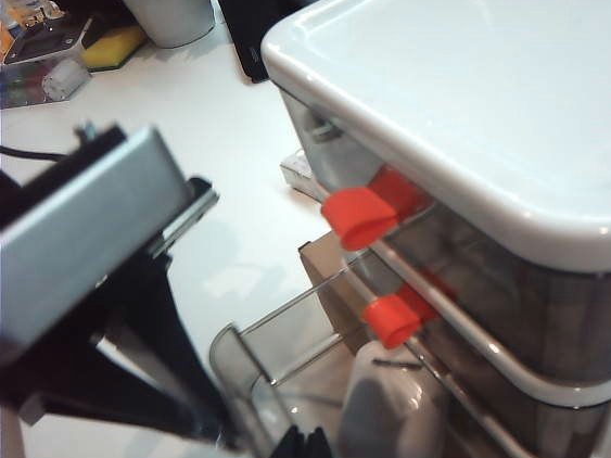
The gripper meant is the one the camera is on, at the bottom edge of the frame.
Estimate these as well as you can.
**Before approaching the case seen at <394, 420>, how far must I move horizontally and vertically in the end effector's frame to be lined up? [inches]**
right: 0.9 in, down: 3.2 in

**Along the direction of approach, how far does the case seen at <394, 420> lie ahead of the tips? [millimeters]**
75 mm

